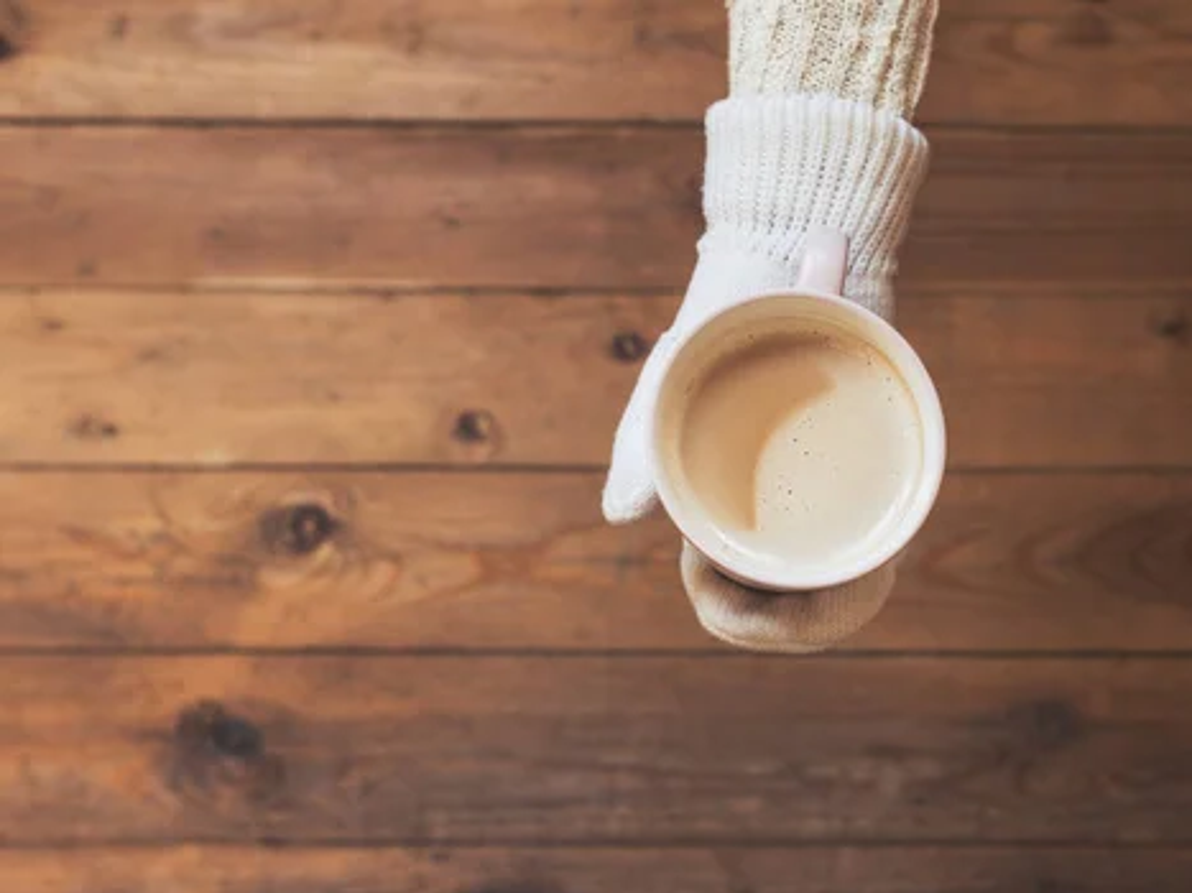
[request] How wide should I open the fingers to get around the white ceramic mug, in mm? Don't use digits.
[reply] ninety-seven millimetres
